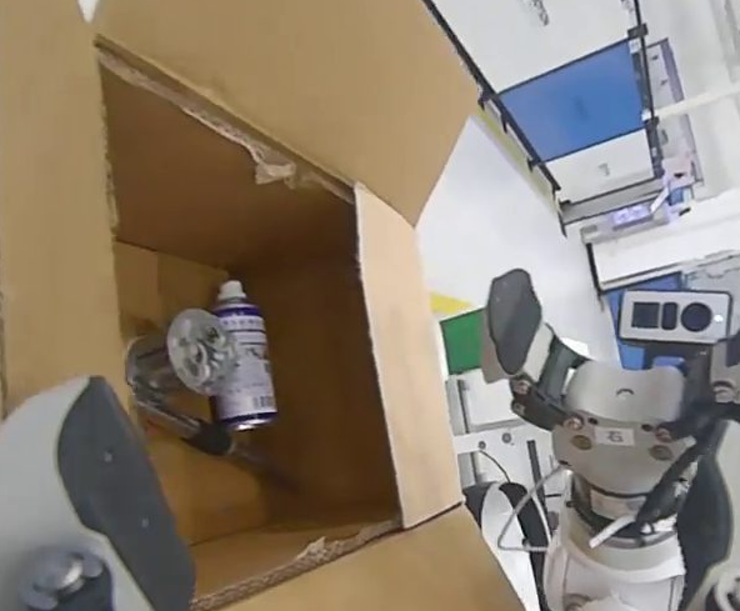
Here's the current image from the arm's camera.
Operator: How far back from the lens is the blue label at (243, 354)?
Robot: 17.9 inches
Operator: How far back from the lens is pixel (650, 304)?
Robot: 14.0 inches
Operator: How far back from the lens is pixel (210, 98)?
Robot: 12.2 inches
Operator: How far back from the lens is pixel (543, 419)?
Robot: 11.7 inches
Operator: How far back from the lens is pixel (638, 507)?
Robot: 11.6 inches
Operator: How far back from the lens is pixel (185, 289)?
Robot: 18.9 inches
